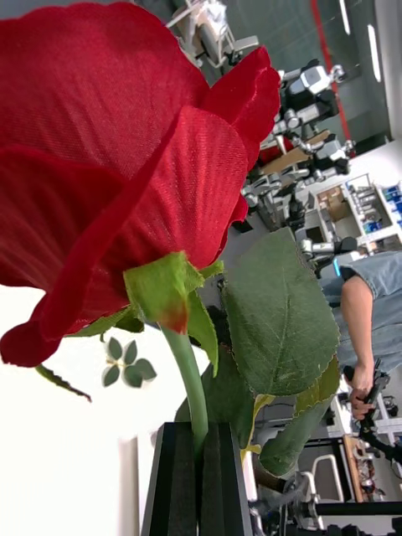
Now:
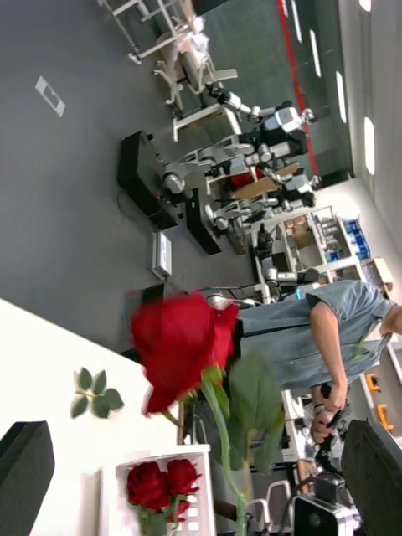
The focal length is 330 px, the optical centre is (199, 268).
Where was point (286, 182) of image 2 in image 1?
[317, 151]
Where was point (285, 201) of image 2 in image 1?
[316, 171]
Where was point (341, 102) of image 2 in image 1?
[374, 58]
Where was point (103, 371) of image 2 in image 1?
[133, 341]
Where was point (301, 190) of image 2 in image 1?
[333, 157]
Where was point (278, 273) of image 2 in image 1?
[313, 244]
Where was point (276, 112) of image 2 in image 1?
[302, 74]
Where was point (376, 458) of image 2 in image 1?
on the gripper
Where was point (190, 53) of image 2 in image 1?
[207, 24]
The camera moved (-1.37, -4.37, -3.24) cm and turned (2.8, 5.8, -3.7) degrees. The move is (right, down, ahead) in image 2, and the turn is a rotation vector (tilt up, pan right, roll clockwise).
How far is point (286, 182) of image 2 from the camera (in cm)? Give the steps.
Same point in image 1: (317, 151)
Lens distortion: small
Without the rotation = (317, 151) rotated by (-2.8, -5.8, 3.7) degrees = (285, 179)
Parallax in y = 179 − 182 = -3 px, too small to triangulate
Estimated depth ≈ 381.0 cm
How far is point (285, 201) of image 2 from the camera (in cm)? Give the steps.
Same point in image 1: (316, 171)
Lens distortion: small
Without the rotation = (316, 171) rotated by (-2.8, -5.8, 3.7) degrees = (284, 197)
Parallax in y = 197 − 201 = -4 px, too small to triangulate
Estimated depth ≈ 384.6 cm
